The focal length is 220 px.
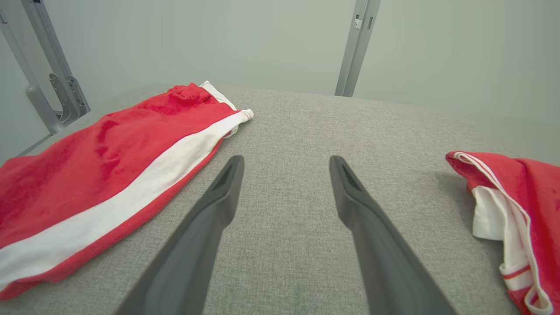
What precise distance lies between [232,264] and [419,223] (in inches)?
6.98

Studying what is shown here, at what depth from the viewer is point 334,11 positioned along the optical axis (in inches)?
24.93

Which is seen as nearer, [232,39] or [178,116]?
[178,116]

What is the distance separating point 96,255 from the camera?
0.157 metres

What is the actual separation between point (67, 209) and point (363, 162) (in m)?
0.296

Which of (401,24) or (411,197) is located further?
(401,24)

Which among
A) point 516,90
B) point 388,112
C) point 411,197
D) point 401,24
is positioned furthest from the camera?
point 516,90

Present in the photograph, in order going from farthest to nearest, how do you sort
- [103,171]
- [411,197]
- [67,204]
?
[411,197], [103,171], [67,204]

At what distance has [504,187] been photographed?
196 millimetres

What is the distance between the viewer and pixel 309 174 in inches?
9.58

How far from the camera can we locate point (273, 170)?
0.799ft

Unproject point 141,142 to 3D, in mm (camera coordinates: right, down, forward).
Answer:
(-146, -8, 223)

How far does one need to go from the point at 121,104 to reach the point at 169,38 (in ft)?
1.443

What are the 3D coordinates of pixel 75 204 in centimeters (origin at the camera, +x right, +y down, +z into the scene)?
(-17.0, 4.4, 17.0)

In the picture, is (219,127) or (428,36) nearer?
(219,127)

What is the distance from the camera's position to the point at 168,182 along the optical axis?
0.676 ft

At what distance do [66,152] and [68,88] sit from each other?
0.860m

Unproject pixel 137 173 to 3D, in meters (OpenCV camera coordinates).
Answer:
(-0.139, 0.023, 0.205)

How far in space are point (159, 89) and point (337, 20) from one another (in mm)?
545

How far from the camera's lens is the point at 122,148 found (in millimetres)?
219

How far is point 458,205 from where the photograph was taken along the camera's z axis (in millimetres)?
224

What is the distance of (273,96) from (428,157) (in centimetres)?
28.0

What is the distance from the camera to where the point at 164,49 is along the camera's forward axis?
0.714 metres
